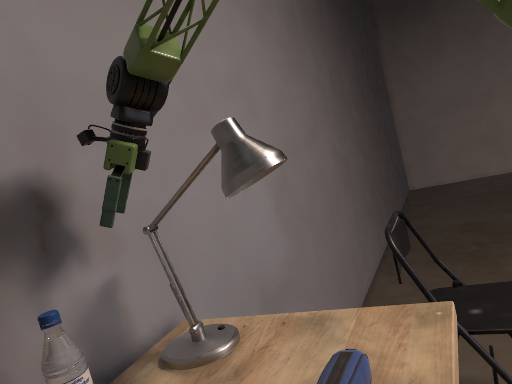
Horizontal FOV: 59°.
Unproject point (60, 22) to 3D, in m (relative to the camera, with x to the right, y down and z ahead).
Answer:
(-0.433, -0.376, 0.996)

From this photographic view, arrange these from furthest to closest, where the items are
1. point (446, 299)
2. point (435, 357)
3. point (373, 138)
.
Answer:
point (373, 138), point (446, 299), point (435, 357)

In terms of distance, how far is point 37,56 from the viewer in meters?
0.923

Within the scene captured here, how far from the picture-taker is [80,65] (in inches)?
40.43

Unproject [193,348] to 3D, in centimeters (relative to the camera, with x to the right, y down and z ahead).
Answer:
(-12.8, 32.0, 92.0)

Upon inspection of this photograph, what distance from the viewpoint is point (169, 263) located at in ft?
3.144

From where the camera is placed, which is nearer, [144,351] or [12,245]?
[12,245]

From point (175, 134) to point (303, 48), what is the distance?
5.402 feet

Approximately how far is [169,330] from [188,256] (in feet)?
0.706

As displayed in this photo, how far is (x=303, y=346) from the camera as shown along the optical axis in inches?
33.55

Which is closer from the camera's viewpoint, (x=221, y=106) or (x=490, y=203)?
(x=221, y=106)

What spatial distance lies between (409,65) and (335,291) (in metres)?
4.386

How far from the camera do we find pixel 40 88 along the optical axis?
0.915 m

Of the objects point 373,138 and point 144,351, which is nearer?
point 144,351

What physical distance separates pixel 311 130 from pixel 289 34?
548 mm

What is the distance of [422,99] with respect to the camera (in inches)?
231.74

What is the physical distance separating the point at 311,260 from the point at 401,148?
14.443 ft

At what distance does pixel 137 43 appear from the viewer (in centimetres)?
73.0

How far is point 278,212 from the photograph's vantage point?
190.5 cm

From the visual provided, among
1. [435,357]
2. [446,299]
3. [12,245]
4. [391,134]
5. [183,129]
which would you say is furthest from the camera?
[391,134]

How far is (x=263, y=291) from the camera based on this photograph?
1644 millimetres

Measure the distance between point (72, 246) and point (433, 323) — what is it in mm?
713

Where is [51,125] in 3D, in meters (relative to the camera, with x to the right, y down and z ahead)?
(-0.420, -0.136, 0.922)
